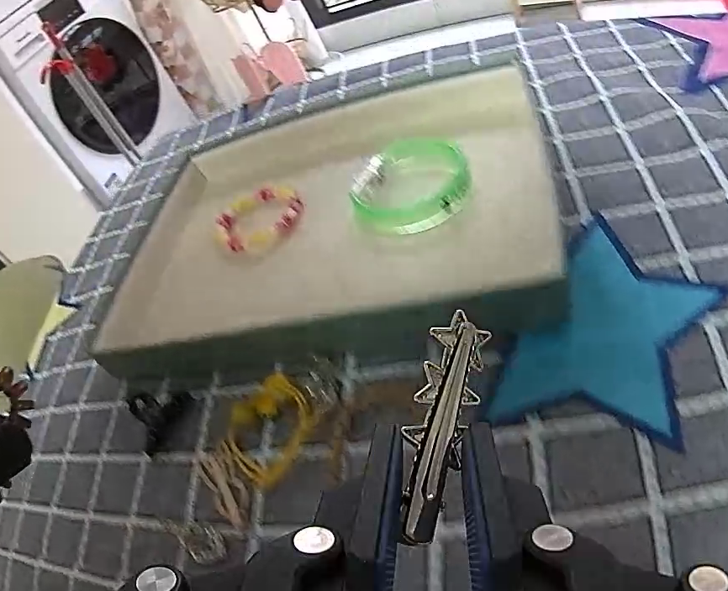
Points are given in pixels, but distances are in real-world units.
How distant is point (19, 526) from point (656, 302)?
42.4cm

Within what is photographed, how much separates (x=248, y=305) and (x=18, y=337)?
0.521 m

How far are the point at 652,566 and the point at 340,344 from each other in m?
0.174

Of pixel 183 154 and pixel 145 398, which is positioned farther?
pixel 183 154

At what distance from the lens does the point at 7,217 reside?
36.63 inches

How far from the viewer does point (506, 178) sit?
0.301m

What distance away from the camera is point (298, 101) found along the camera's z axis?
1.604 ft

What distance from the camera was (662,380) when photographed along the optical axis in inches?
7.40

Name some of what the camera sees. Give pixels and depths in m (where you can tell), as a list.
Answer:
- yellow cord (266, 419)
- green bangle (411, 198)
- pink-and-yellow bead bracelet (259, 218)
- silver star hair clip (445, 410): 0.126 m
- tray (356, 326): 0.239 m

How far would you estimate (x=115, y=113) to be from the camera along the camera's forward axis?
1.537m

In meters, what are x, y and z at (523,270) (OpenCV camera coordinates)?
(0.080, -0.013, 0.251)

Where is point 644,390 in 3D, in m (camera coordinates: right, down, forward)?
(0.115, 0.040, 0.189)

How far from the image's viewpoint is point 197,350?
0.276m

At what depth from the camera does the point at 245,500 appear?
231 mm

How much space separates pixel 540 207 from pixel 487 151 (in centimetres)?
6.9

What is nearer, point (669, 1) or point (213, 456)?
point (213, 456)

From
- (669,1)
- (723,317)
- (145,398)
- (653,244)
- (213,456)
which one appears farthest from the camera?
(669,1)

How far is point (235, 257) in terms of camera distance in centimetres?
35.2
